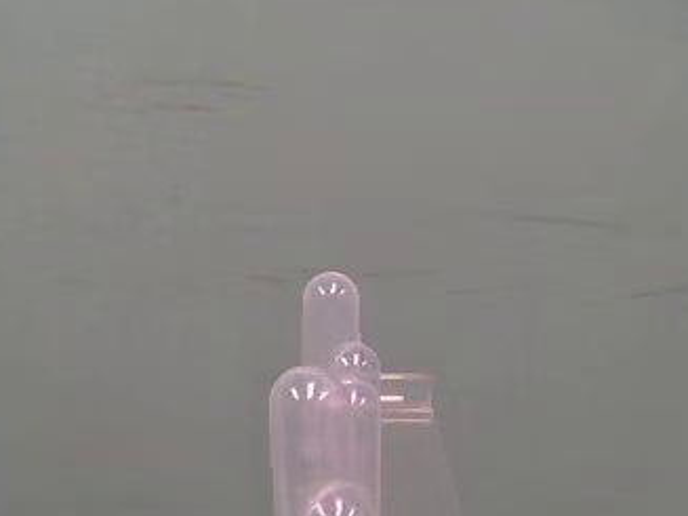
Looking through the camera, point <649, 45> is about 595 mm away.
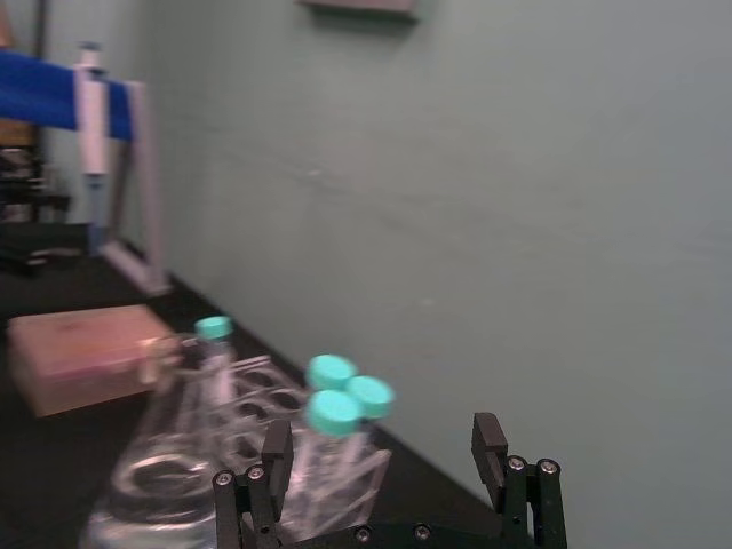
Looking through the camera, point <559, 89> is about 597 mm away.
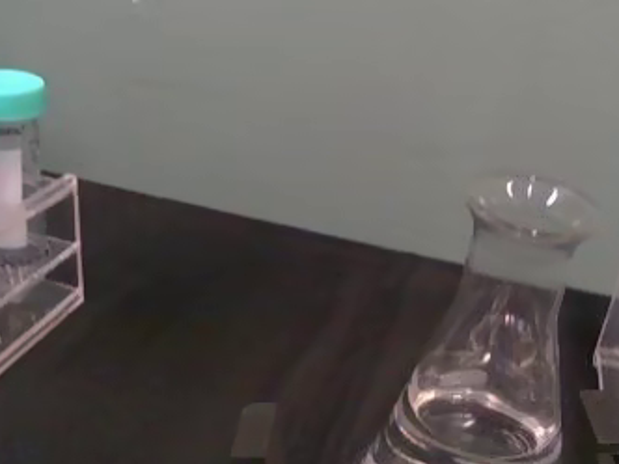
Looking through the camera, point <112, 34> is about 780 mm away.
